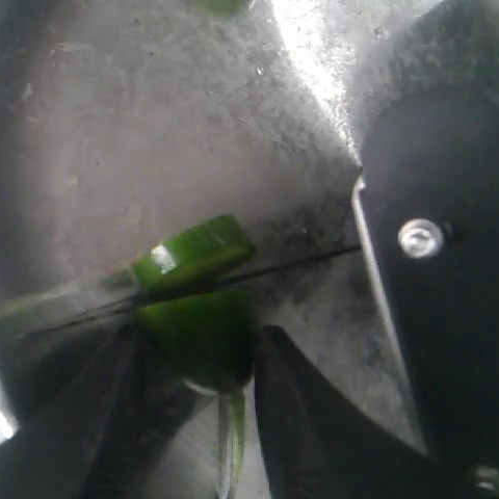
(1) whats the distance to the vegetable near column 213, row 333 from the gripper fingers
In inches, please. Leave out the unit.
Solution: 0.4
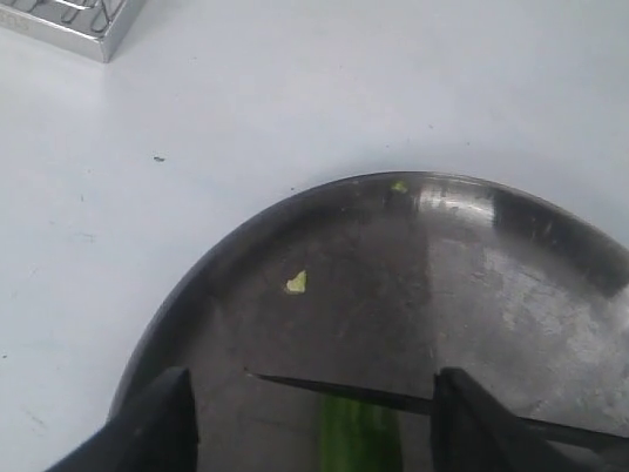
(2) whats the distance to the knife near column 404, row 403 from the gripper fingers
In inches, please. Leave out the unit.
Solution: 5.0
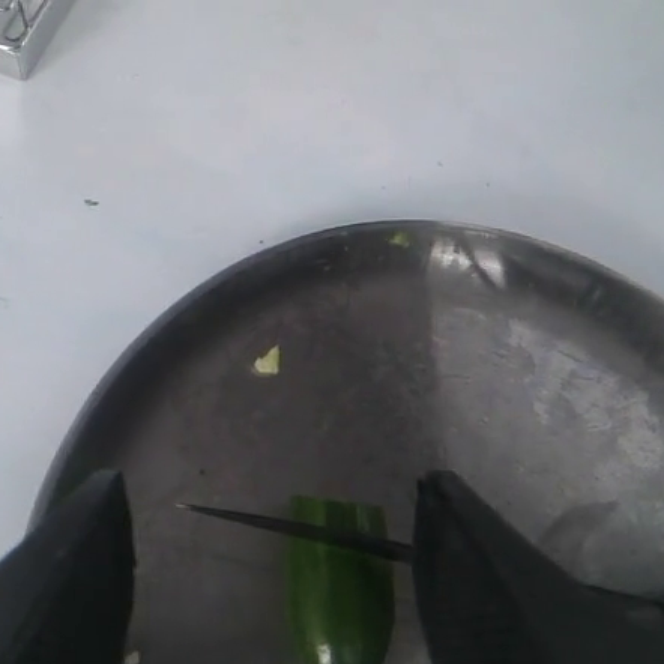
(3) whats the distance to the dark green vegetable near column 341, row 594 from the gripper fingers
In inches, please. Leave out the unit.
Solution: 3.6
